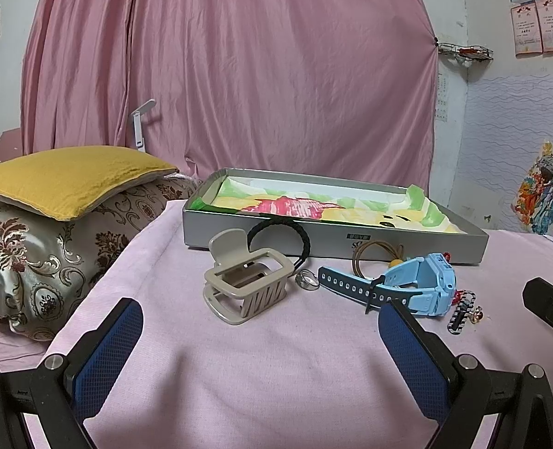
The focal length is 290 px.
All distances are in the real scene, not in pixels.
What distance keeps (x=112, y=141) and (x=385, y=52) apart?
151.0cm

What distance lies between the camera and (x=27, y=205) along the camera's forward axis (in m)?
0.35

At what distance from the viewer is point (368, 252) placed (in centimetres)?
26.6

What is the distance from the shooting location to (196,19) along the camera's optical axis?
108.5 cm

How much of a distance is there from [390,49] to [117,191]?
1.36 m

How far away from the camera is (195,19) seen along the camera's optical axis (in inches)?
42.73

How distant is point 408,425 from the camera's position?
0.11m

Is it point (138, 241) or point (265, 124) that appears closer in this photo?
point (138, 241)

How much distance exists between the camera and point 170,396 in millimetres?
117

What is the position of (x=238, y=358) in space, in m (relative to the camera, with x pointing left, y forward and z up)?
(0.021, 0.150, -0.077)

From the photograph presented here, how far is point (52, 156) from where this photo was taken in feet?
1.67

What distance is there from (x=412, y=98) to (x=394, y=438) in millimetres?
1523

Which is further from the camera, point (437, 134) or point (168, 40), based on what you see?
point (437, 134)

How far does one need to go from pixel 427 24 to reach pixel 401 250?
1537mm

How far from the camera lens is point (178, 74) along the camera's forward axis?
1.21 m

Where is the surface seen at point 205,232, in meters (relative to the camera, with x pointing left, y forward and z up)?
(0.065, 0.256, -0.008)

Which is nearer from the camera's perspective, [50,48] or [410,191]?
[410,191]

